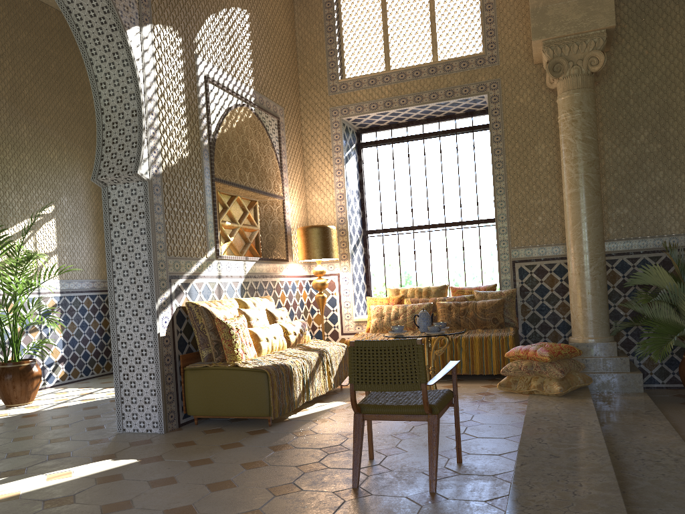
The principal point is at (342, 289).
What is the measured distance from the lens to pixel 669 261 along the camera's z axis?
978cm

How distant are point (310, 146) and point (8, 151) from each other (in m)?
5.79

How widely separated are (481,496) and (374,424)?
104 inches

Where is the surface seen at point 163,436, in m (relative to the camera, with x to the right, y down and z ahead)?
(-2.14, 1.76, 7.10)

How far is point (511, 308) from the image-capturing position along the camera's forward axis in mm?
10168

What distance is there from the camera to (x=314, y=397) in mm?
8307

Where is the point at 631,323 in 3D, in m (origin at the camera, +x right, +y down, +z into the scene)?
(4.88, 0.56, 9.99)

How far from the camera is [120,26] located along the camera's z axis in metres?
6.92

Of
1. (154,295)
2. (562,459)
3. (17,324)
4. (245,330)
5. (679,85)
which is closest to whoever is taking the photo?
(562,459)

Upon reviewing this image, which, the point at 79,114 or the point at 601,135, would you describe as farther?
the point at 79,114

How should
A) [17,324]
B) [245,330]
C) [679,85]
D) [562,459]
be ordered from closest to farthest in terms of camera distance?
[562,459]
[245,330]
[679,85]
[17,324]

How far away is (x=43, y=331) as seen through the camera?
39.0ft

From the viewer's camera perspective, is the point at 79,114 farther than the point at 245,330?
Yes

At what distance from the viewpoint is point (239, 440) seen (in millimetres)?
6665

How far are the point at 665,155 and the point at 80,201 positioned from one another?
11558 mm

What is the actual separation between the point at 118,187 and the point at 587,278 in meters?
7.03

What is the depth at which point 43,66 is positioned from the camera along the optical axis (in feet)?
40.3

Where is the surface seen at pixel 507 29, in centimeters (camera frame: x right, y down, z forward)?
(293, -463, 1054)

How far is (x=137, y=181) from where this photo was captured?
7.24m

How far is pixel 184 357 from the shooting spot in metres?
7.64

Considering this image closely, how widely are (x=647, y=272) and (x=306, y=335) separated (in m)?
5.30

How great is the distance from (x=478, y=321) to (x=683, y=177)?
4.06 m

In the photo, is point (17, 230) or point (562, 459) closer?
point (562, 459)
